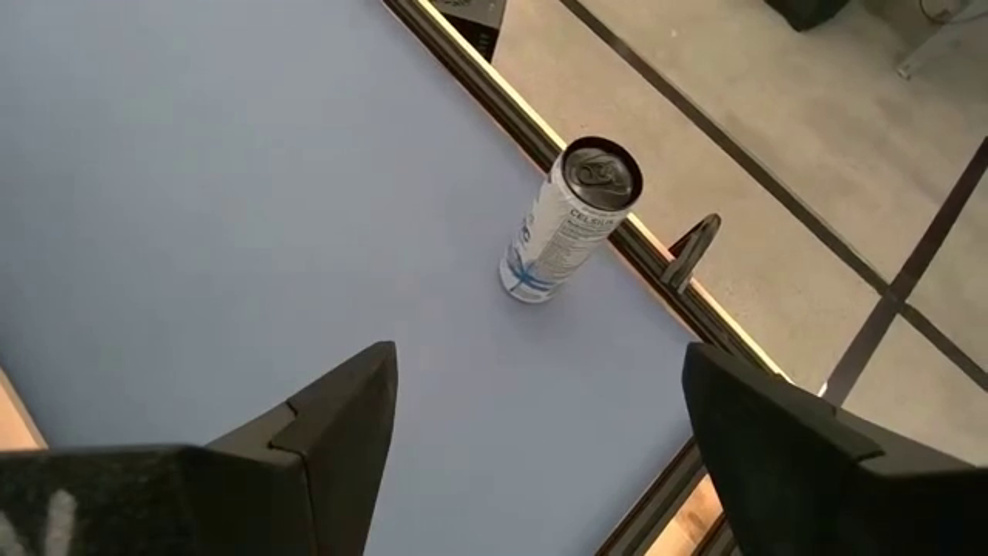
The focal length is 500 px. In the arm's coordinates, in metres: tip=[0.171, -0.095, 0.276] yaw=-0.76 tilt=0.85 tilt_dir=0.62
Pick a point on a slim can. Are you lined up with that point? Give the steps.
Slim can: pixel (564, 220)
Going straight down, the gripper lands at: (429, 479)
Offset right in the picture ≈ 0.063 m
Offset up in the picture ≈ 0.144 m
Picture right, in the arm's axes = (cos(yaw), sin(yaw)) = (cos(-0.76), sin(-0.76)) = (0.725, -0.689)
Picture up, in the arm's axes = (-sin(yaw), cos(yaw)) = (0.689, 0.725)
Move = offset right · picture right + offset up · picture up = 0.063 · (0.725, -0.689) + 0.144 · (0.689, 0.725) = (0.145, 0.061) m
Target = tip + move = (0.171, -0.095) + (0.145, 0.061) = (0.316, -0.034) m
Distance to move = √(0.145² + 0.061²) = 0.157 m
Lined up (within 0.02 m)? 0.157 ≥ 0.02, so no
